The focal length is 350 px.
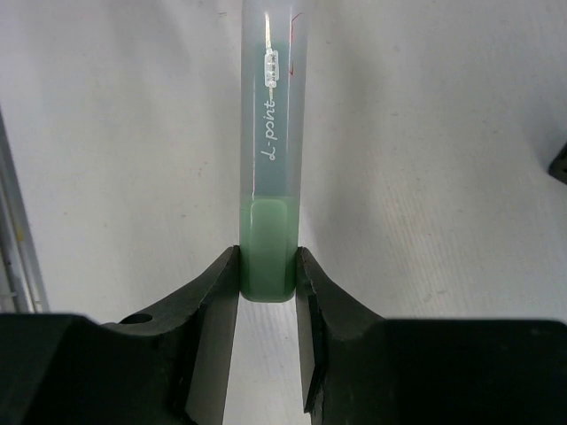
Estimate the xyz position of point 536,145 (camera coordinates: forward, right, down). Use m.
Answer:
(0.200, 0.147, -0.042)

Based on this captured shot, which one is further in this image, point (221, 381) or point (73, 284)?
point (73, 284)

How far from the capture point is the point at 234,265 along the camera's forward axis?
12.8 centimetres

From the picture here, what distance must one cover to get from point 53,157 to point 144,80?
0.322ft

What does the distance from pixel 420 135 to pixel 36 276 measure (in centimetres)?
30.9

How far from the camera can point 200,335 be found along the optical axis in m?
0.077

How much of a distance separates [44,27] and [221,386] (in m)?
0.314

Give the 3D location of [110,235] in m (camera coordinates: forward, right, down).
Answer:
(0.262, -0.132, 0.013)

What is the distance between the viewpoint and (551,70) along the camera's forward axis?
7.78 inches

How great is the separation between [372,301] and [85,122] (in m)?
0.249

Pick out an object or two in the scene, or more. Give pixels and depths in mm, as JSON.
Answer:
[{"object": "pen", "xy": [267, 132], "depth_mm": 127}]

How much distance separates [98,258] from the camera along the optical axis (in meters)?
0.264

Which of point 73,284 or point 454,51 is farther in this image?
point 73,284

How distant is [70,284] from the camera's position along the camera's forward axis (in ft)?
0.886

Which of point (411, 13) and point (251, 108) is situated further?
point (411, 13)

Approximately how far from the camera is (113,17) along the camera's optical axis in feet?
0.850

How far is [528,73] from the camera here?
200 millimetres

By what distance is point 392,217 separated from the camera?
0.218 metres
